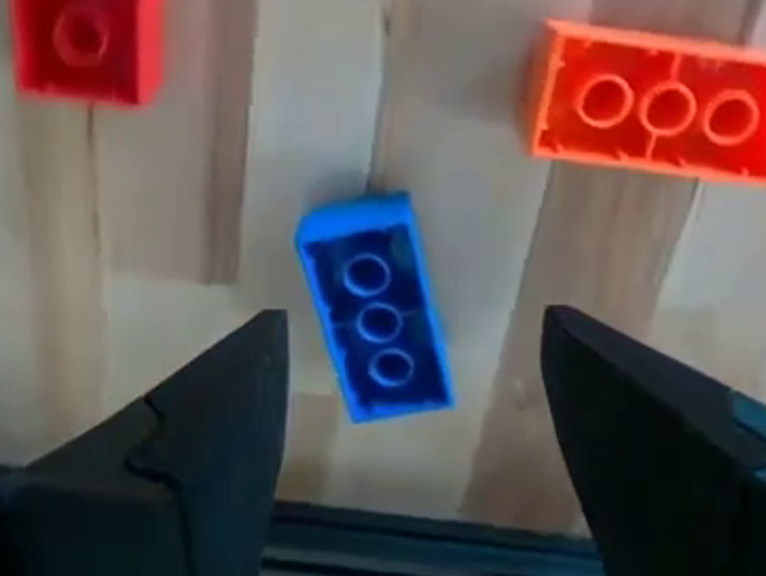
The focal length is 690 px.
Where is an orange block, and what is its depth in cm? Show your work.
Position in the image: (673, 102)
Endpoints: (659, 172), (679, 36)
Size in the image = √((679 − 659)² + (172 − 36)²) = 137 px
Real size ≈ 3.4 cm
Depth = focal length × real size / size in the image = 690 × 3.4 / 137 = 17.1 cm
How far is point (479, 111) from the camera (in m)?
0.195
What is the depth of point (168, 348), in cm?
23.2
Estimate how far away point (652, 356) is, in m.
0.087
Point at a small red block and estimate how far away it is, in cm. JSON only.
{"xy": [85, 34], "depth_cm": 17.0}
